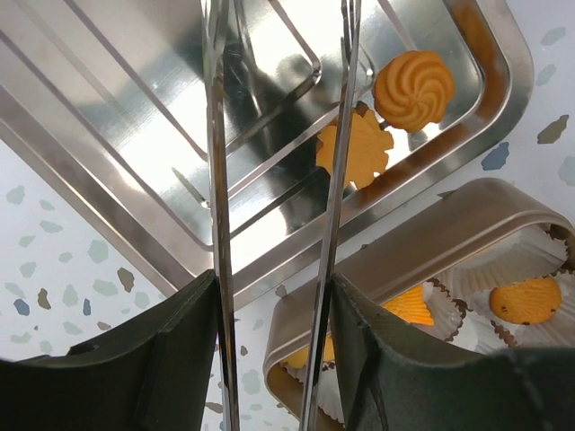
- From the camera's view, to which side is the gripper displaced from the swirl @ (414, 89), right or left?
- Left
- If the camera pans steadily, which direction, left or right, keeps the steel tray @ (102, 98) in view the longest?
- Left
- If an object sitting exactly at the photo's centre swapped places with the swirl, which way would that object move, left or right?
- Right
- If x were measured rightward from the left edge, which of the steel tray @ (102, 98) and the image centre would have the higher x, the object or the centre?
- The centre
